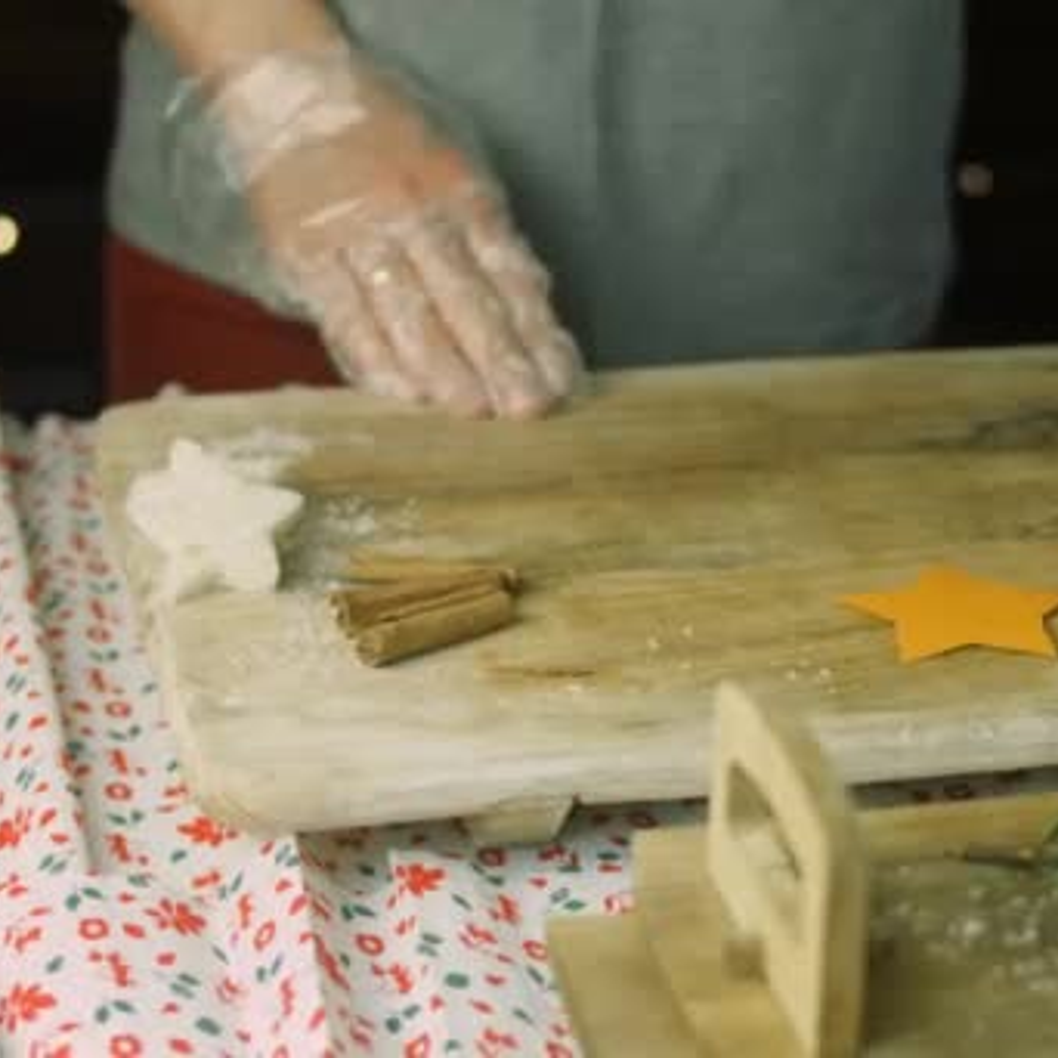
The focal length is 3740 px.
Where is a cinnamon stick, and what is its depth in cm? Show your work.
Position in the image: (409, 595)
Edge pixels: (335, 610), (499, 573)
Size in pixels = √((499 - 335)² + (610 - 573)²) = 168 px
True size ≈ 5.2 cm
Distance from the camera = focal length · true size / size in pixels = 3740 · 5.2 / 168 = 115.8 cm
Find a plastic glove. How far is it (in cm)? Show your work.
Position in the image: (391, 239)
Edge pixels: (239, 66), (539, 412)
Size in pixels = √((539 - 239)² + (412 - 66)²) = 458 px
True size ≈ 16.6 cm
Distance from the camera = focal length · true size / size in pixels = 3740 · 16.6 / 458 = 135.6 cm
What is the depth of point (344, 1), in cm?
142.2
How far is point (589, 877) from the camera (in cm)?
110.5
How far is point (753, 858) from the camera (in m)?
0.975
